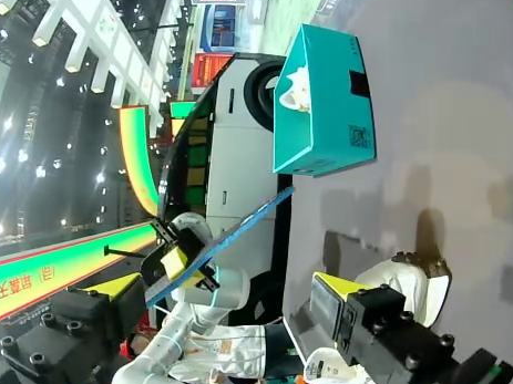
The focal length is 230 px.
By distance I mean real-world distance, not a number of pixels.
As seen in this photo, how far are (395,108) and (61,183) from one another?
6752 mm

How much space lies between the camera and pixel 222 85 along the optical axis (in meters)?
2.70

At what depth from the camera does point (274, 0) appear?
13.883 ft

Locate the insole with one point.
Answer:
[229,234]

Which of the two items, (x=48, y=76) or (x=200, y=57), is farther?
(x=200, y=57)

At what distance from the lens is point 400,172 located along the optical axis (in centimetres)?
34.1

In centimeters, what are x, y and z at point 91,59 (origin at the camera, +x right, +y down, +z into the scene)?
(-472.9, -402.5, 484.3)

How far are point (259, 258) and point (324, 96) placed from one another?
2482 mm

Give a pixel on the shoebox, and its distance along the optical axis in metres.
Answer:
(322, 106), 0.403 metres

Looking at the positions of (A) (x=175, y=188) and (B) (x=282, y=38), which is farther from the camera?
(B) (x=282, y=38)

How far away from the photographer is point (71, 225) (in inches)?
192.07

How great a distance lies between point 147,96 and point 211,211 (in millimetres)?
6218

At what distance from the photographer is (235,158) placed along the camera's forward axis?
2.69 m

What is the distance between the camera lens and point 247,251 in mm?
2671

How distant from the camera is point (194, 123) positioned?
268.1cm

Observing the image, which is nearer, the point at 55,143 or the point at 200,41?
the point at 55,143

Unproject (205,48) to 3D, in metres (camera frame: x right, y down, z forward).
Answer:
(-1.527, -4.675, 6.516)

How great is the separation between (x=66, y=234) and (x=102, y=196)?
1860 millimetres

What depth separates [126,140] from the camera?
6306 millimetres
